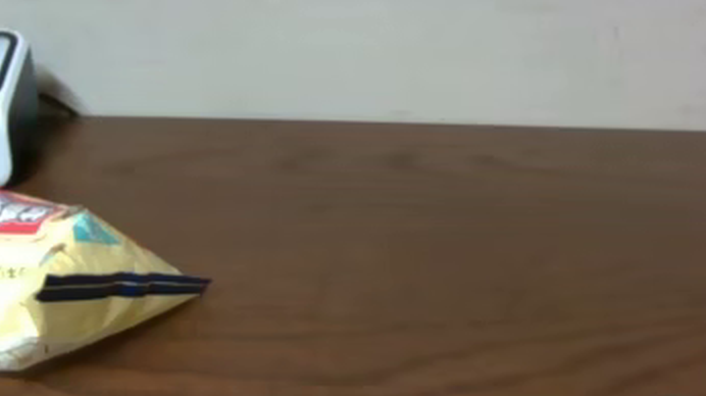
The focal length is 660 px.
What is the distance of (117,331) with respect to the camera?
335 millimetres

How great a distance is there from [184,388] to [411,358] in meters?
0.12

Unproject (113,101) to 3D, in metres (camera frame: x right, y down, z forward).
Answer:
(-0.221, -0.089, 0.596)

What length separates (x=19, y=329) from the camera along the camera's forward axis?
0.974 ft

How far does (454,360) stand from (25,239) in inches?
9.00

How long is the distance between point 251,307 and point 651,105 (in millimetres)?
442

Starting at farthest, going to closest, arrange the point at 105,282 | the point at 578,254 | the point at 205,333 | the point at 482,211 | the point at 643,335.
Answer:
1. the point at 482,211
2. the point at 578,254
3. the point at 643,335
4. the point at 205,333
5. the point at 105,282

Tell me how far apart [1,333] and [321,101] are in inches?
14.70

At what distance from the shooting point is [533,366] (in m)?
0.35

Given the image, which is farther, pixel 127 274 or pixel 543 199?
pixel 543 199

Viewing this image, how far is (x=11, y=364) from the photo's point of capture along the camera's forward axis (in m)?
0.30

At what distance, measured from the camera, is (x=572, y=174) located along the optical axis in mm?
552

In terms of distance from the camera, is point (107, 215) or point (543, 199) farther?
point (543, 199)

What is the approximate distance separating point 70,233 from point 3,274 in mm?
38

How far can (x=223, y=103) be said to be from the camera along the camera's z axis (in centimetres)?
60.4

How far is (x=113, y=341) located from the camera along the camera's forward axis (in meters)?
0.34

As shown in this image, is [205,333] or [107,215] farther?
[107,215]

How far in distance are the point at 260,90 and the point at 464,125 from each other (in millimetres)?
191

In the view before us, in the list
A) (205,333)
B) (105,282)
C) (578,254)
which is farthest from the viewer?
(578,254)

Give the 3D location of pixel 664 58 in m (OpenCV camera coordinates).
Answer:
(0.271, -0.122, 0.612)

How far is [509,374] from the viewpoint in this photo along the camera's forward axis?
1.135ft

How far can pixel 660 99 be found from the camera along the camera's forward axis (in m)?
0.63

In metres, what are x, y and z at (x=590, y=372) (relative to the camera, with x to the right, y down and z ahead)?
(0.122, 0.091, 0.351)
